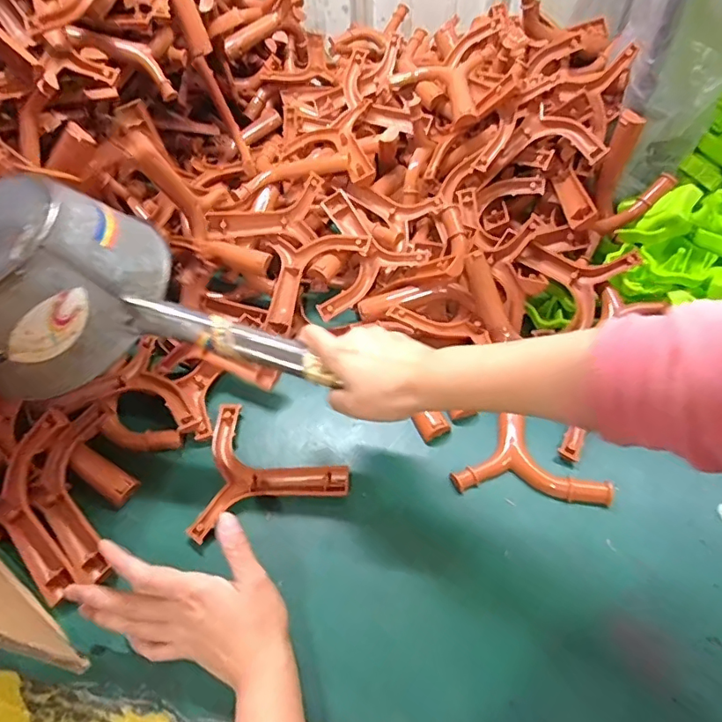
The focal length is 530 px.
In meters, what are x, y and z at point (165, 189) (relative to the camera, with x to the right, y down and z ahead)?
(-0.196, -0.172, 0.529)

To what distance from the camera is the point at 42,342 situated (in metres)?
0.401

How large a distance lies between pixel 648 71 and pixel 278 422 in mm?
511

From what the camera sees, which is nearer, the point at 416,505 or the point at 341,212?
the point at 416,505

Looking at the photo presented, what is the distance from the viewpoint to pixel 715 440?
28.7cm

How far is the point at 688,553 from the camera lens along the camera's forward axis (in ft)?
1.445

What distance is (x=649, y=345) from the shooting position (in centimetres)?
29.0

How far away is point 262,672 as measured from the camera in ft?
1.175

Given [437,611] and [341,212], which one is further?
[341,212]

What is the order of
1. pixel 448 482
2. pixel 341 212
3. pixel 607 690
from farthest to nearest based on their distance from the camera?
pixel 341 212, pixel 448 482, pixel 607 690

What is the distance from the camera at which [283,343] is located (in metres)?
0.438

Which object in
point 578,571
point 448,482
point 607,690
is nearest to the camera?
point 607,690

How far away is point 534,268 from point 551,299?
0.044m

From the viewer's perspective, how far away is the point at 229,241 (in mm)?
613

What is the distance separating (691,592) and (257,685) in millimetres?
343

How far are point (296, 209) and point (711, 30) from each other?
44.5cm

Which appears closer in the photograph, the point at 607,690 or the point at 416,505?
the point at 607,690

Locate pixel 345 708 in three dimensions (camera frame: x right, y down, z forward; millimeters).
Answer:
(-11, 250, 380)

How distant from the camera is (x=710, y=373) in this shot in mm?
275

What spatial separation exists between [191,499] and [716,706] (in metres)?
0.441

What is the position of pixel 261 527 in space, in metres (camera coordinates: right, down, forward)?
(-0.088, 0.148, 0.466)

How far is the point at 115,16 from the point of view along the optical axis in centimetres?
58.1

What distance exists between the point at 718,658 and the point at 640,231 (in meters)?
0.403
